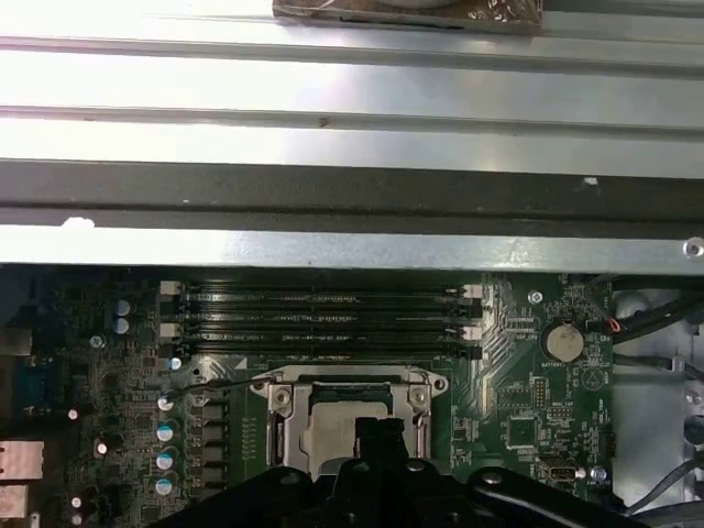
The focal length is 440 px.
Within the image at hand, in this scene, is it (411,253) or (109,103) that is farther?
(109,103)

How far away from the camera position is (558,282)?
235mm

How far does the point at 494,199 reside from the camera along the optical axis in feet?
0.26

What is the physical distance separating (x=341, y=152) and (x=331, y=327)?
10.3 centimetres

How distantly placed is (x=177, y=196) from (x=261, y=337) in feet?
0.51

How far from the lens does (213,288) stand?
223mm

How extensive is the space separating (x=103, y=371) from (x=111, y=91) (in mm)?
156

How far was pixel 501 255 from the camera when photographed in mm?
81

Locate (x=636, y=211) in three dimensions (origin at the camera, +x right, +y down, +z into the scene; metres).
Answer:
(0.055, -0.011, 0.082)

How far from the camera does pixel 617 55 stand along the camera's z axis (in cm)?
26.5

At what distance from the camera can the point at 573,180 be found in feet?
0.27

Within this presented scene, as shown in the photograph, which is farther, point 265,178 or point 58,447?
point 58,447

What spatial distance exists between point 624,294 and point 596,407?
68mm

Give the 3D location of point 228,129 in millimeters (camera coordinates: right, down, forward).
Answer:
(-70, -81, 252)

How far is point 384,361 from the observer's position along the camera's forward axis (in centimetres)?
22.7

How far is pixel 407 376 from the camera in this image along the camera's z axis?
226 millimetres
